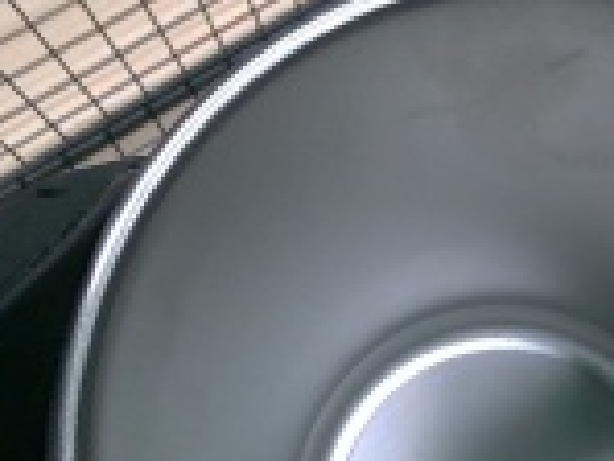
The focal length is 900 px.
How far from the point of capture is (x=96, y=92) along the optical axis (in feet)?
0.902

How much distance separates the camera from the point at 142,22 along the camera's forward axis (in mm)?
280

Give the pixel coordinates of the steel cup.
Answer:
(591,323)

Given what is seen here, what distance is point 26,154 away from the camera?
271 mm

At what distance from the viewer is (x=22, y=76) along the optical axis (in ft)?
0.917

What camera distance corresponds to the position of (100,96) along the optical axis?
0.268 metres
